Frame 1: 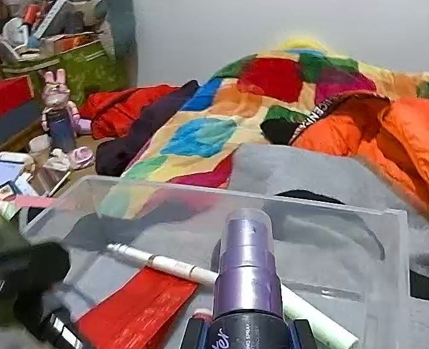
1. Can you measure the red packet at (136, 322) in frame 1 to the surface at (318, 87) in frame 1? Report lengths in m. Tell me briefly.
I get 0.736 m.
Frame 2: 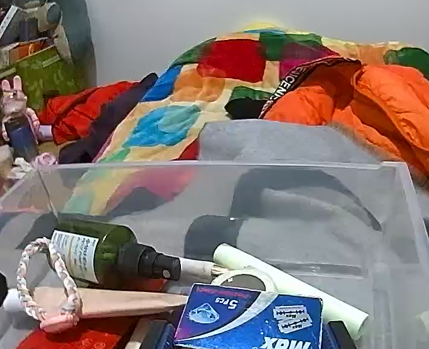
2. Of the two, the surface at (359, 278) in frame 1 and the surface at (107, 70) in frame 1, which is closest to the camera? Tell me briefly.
It's the surface at (359, 278) in frame 1.
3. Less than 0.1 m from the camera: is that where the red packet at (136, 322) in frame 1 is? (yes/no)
No
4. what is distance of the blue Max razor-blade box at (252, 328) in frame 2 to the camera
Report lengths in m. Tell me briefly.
0.113 m or so.
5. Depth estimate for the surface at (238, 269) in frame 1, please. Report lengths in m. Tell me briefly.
I'd estimate 0.128 m.
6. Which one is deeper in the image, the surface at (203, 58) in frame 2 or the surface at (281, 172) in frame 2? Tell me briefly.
The surface at (203, 58) in frame 2 is further.
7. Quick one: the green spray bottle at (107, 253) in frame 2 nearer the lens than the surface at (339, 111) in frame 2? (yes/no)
Yes
